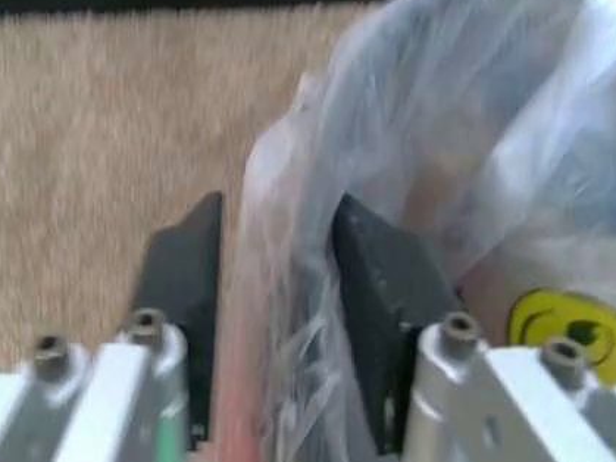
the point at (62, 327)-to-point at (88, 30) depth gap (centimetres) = 7.9
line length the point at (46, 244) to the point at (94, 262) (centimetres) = 3.9
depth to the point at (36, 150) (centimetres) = 37.2
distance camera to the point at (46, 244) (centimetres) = 35.3
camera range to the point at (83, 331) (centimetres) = 34.3
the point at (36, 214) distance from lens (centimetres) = 35.7
